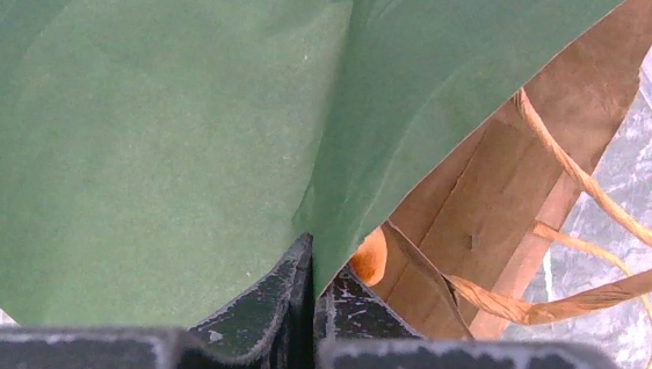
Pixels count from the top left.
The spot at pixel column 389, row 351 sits 3 centimeters from the camera.
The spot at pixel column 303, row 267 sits 12 centimeters from the camera.
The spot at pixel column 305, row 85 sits 19 centimeters from the camera.
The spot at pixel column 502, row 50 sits 12 centimeters from the camera.
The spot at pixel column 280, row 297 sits 10 centimeters from the camera.
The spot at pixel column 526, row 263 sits 23 centimeters from the camera.
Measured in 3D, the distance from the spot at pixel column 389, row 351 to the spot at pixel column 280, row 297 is 7 centimeters.
